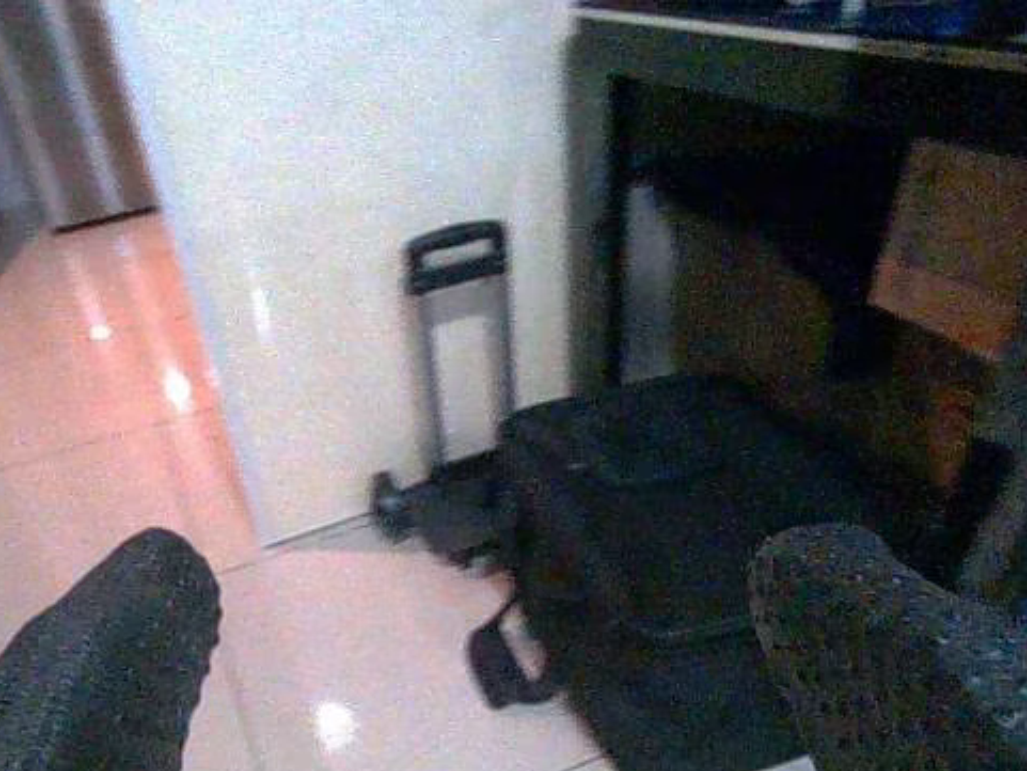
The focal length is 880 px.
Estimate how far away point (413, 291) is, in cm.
115.1
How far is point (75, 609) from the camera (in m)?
0.080
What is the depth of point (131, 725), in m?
0.077
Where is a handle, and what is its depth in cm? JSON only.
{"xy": [425, 278], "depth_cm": 114.7}
